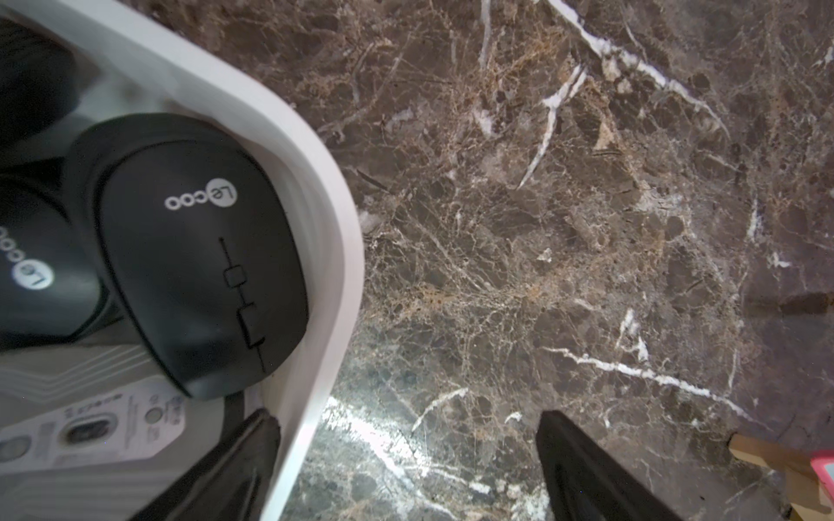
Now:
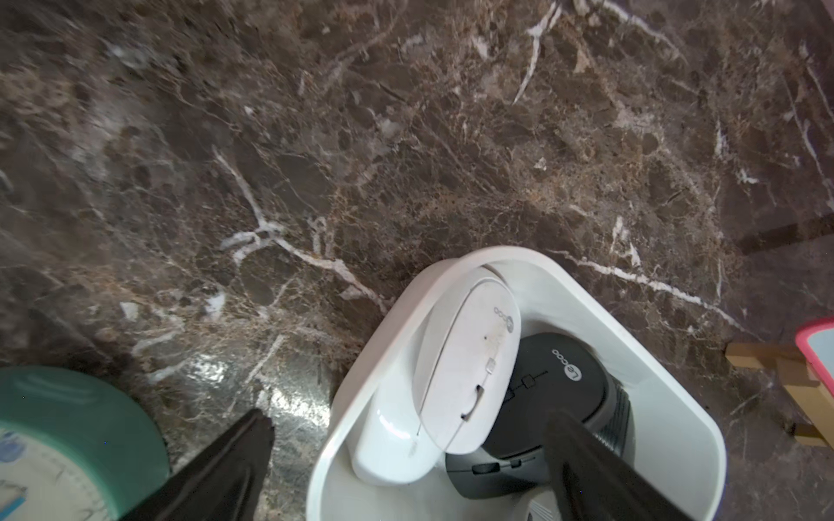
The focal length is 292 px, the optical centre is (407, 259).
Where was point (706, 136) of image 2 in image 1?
[739, 218]
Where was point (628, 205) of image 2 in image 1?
[641, 296]
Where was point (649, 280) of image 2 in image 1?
[656, 375]
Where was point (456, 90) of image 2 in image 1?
[451, 174]
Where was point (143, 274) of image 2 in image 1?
hidden
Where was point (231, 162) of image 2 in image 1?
hidden
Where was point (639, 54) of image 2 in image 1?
[673, 126]
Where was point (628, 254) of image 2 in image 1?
[635, 349]
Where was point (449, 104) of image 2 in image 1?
[441, 191]
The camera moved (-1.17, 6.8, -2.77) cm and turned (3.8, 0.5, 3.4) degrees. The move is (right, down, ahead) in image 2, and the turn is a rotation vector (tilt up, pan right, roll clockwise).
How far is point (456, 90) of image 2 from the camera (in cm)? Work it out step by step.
In image 1: (451, 174)
Lens distortion: small, but non-square pixels can throw off triangulation
Estimated depth ≈ 18.7 cm
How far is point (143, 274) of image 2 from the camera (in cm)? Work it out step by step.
In image 1: hidden, so can't triangulate
Estimated depth ≈ 15.2 cm
